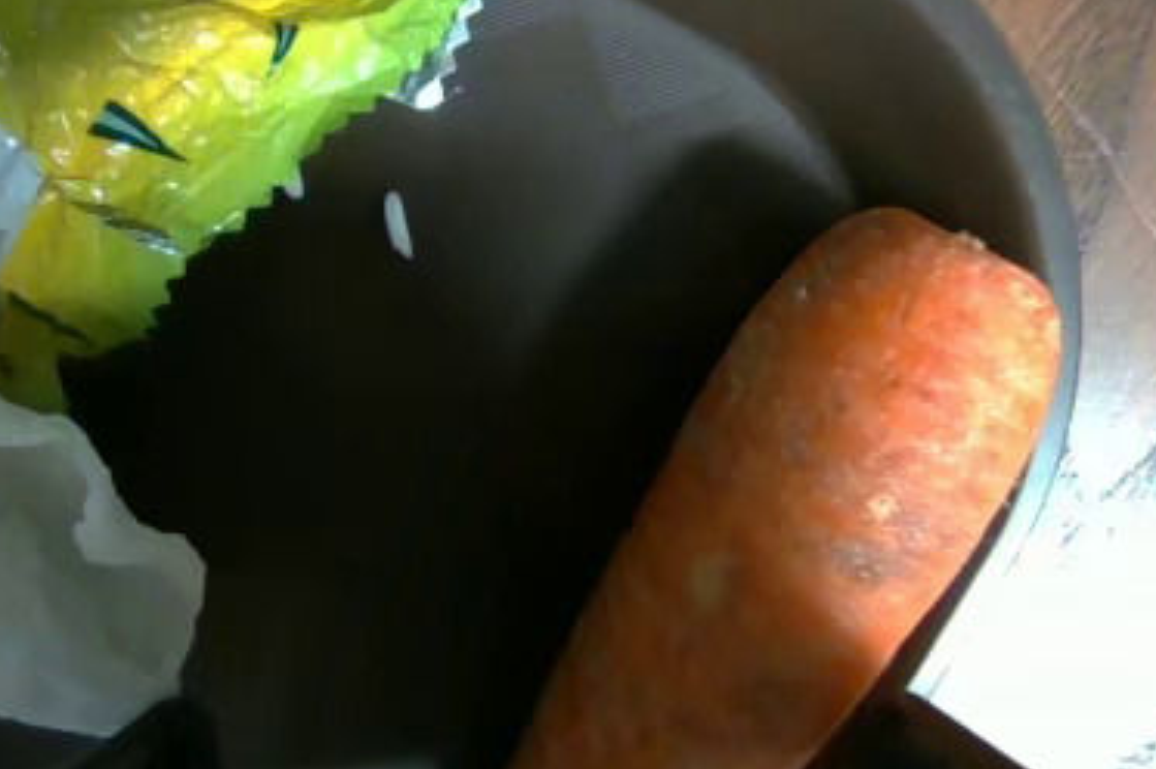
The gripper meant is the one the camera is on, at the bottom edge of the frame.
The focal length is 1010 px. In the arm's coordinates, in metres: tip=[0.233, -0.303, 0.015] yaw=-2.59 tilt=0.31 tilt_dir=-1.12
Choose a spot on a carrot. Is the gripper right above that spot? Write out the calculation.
Carrot: pixel (860, 432)
Spot straight below the gripper: (529, 715)
Gap right in the picture ≈ 0.026 m
Gap up in the picture ≈ 0.033 m
Picture right, in the arm's axes = (cos(yaw), sin(yaw)) = (cos(-2.59), sin(-2.59)) = (-0.852, -0.524)
Picture up, in the arm's axes = (-sin(yaw), cos(yaw)) = (0.524, -0.852)
Move = gap right * picture right + gap up * picture up = 0.026 * (-0.852, -0.524) + 0.033 * (0.524, -0.852) = (-0.005, -0.042) m
Target = tip + move = (0.233, -0.303) + (-0.005, -0.042) = (0.228, -0.345) m
Distance to move = sqrt((-0.005)^2 + (-0.042)^2) = 0.042 m
Lined up (within 0.02 m)? 0.042 >= 0.02, so no
